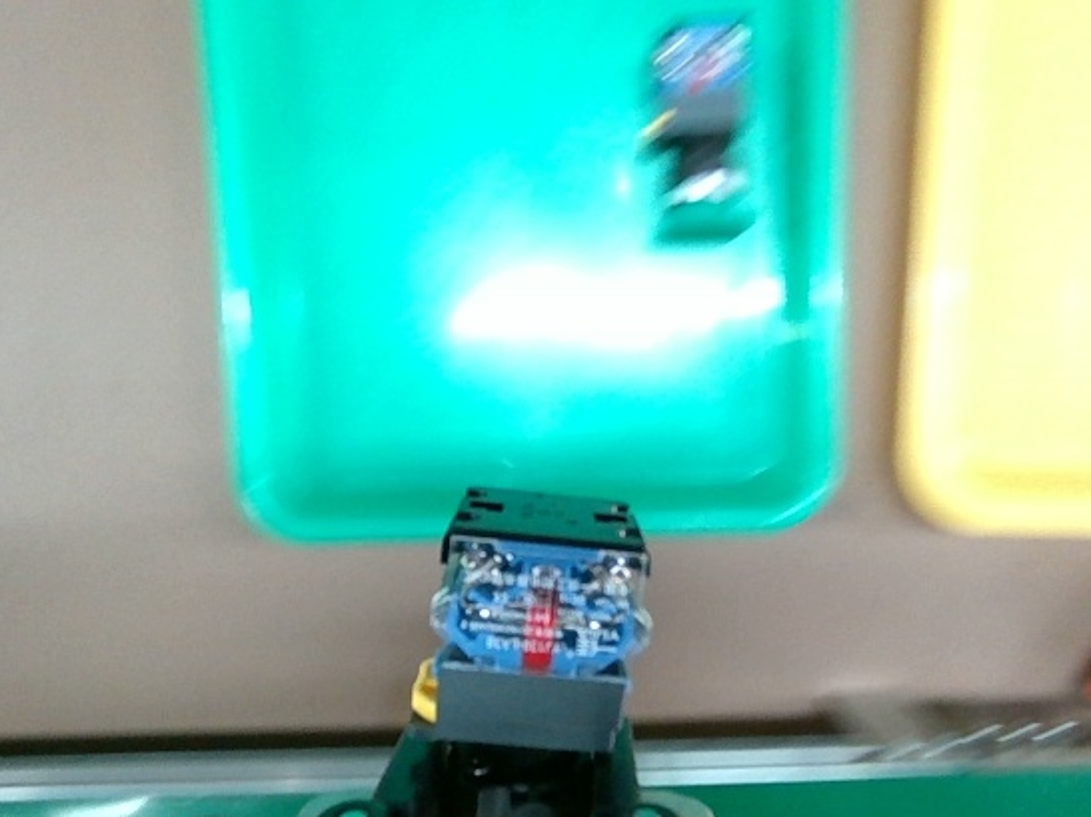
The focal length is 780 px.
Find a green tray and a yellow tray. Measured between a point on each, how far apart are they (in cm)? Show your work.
Green tray: at (464, 308), depth ~ 33.4 cm
Yellow tray: at (1056, 398), depth ~ 33.6 cm
Gap in the image plane ~ 26.1 cm
Depth gap = 33.6 - 33.4 = 0.2 cm
Total distance = sqrt(gap in the image plane**2 + depth gap**2) = sqrt(26.1**2 + 0.2**2) = 26.1 cm
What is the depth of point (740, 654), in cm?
35.4
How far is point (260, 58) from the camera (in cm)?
31.5
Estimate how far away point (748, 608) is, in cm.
35.1
